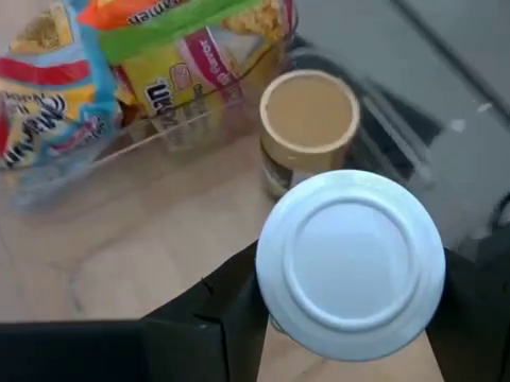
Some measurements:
Q1. How wide does the hand have to open to take the white lid?
A1. 4.6 cm.

Q2. Please estimate how far the brown-lidded jar at [307, 111] lies from the white lid at [350, 263].
A2. 13.7 cm.

